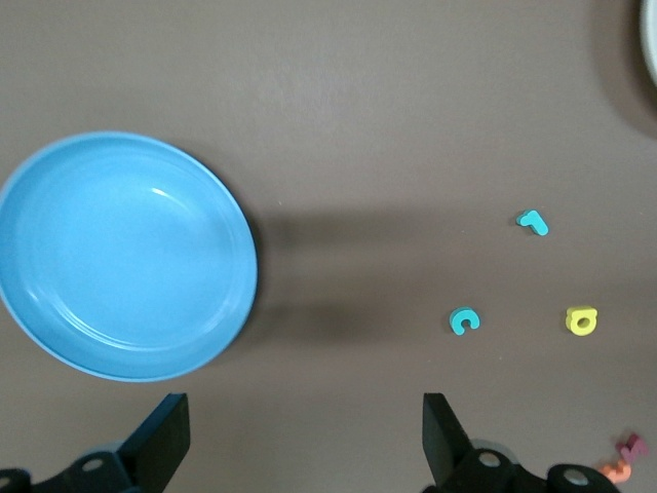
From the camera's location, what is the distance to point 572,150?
0.33 metres

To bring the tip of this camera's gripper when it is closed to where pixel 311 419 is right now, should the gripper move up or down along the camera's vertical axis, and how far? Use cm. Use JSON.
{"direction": "down", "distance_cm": 9.4}

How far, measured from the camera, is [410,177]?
32.5cm

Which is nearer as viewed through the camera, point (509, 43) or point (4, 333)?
point (509, 43)

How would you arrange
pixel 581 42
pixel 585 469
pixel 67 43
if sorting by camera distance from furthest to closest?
pixel 581 42 → pixel 67 43 → pixel 585 469

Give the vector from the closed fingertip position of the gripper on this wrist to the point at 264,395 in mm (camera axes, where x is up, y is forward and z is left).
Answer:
(-69, 196, 51)

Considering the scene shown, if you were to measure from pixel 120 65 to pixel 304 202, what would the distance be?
0.559 ft

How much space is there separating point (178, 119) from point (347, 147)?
13.3cm

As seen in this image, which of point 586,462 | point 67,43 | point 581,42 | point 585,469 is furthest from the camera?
point 586,462

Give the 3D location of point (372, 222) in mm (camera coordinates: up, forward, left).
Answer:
(24, 332, -34)

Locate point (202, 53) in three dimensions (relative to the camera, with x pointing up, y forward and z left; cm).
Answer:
(14.7, 29.5, 9.6)

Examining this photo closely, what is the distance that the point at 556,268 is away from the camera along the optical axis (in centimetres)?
35.2

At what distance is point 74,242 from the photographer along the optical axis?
316 millimetres

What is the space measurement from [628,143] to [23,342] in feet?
1.77

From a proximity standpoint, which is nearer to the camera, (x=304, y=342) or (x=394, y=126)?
(x=394, y=126)

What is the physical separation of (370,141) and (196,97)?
138 millimetres

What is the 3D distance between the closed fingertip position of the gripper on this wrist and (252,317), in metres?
0.19

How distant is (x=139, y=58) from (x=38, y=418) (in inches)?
12.68

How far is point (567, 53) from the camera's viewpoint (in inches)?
12.23

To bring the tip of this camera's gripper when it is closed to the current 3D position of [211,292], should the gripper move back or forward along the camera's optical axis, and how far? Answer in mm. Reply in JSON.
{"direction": "forward", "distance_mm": 164}

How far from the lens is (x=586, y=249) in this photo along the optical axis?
349 mm

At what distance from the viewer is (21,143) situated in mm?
302

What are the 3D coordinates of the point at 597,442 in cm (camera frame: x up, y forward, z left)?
(-19.1, 39.5, -26.7)

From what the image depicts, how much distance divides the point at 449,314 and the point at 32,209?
0.35m

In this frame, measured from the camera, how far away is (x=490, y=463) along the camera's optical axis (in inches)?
4.00

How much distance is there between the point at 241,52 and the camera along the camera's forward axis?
0.973 ft

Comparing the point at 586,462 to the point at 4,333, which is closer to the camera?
the point at 4,333
